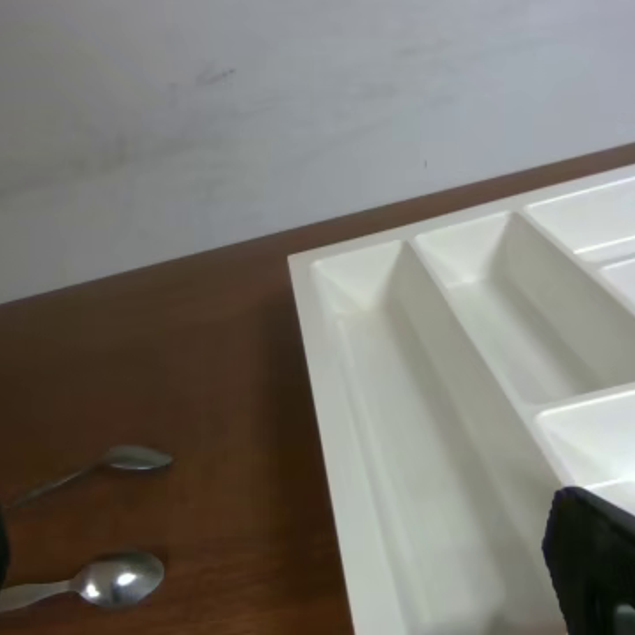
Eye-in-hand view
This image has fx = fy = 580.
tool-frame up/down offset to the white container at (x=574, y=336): down: 94mm
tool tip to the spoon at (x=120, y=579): 223mm
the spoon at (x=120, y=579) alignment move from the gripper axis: left: 79mm; down: 167mm
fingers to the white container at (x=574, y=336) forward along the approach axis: 244mm
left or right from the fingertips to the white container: right
